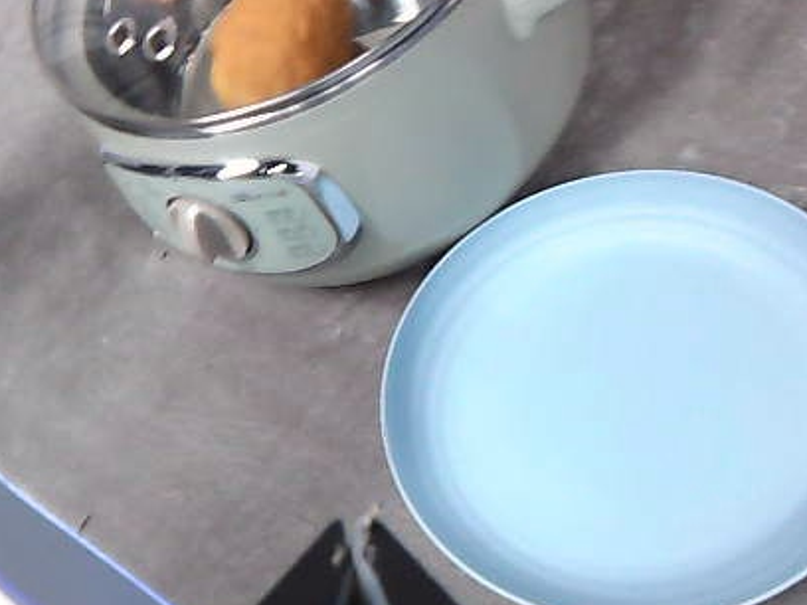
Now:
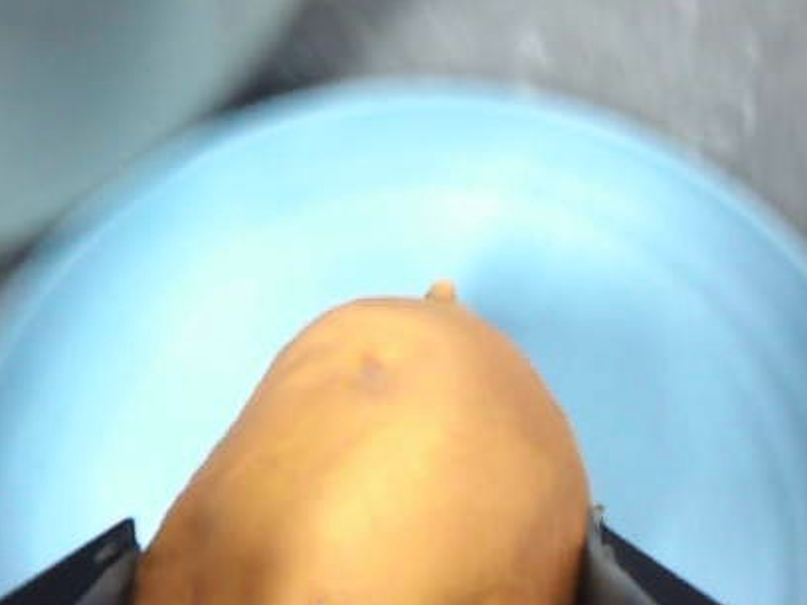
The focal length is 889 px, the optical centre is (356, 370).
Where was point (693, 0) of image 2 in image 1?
[789, 128]
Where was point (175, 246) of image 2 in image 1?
[498, 258]
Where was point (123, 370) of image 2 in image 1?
[469, 319]
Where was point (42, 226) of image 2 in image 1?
[437, 246]
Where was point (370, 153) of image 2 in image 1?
[599, 209]
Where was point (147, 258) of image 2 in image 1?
[484, 264]
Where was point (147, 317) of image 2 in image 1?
[482, 294]
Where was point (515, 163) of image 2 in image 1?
[677, 208]
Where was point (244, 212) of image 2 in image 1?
[533, 241]
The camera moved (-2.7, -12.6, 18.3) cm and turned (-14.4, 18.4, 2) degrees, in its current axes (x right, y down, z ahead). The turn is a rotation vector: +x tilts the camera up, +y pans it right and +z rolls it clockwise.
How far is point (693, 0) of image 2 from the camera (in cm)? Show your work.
Same point in image 1: (789, 128)
Lens distortion: small
Without the rotation = (789, 128) rotated by (14.4, -18.4, -2) degrees = (487, -109)
Disparity in x = 487 − 693 = -206 px
Pixels from centre = 487 − 356 = 131 px
Depth = (focal length × move right − pixels from centre × move ahead) ÷ disparity = (889 × (-2.7) − 131 × 18.3) ÷ (-206) = (-2400.3 − 2397.3) ÷ (-206) = -4797.6 ÷ (-206) = 23.3 cm
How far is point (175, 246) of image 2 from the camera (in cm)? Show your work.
Same point in image 1: (498, 258)
Lens distortion: small
Without the rotation = (498, 258) rotated by (14.4, -18.4, -2) degrees = (200, 16)
Disparity in y = 16 − 246 = -230 px
Pixels from centre = 16 − 370 = -354 px
Depth = (focal length × move down − pixels from centre × move ahead) ÷ disparity = (889 × (-12.6) − (-354) × 18.3) ÷ (-230) = (-11201.4 − (-6478.2)) ÷ (-230) = -4723.2 ÷ (-230) = 20.5 cm
